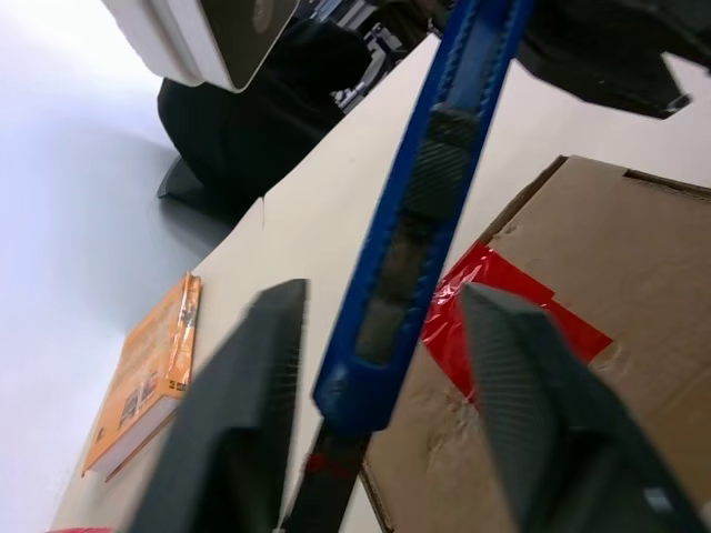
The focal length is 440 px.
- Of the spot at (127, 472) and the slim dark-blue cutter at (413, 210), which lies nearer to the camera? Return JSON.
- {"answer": "slim dark-blue cutter at (413, 210)"}
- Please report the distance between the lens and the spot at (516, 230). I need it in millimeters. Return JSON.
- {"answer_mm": 186}
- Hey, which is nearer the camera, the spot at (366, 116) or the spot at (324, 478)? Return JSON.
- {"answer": "spot at (324, 478)"}
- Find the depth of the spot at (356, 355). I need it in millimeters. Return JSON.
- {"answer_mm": 81}
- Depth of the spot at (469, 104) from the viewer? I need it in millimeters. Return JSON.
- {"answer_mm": 93}
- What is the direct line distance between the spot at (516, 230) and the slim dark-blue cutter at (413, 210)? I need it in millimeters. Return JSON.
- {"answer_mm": 112}
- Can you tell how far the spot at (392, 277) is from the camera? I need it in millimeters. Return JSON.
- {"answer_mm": 86}
